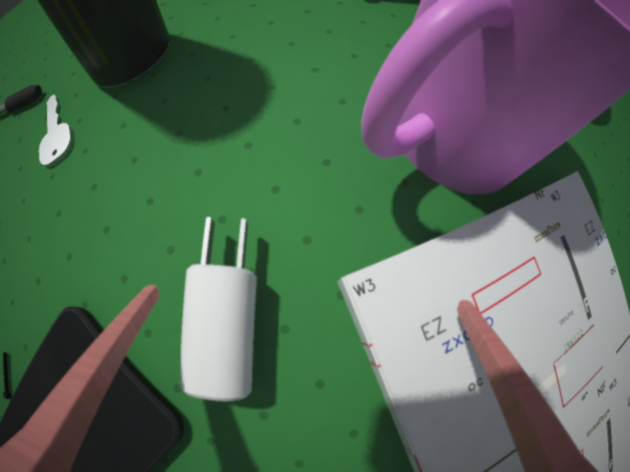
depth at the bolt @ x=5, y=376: 9.0 cm
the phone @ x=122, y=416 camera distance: 9.0 cm
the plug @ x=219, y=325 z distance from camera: 8.8 cm
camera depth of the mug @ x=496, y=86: 7.1 cm
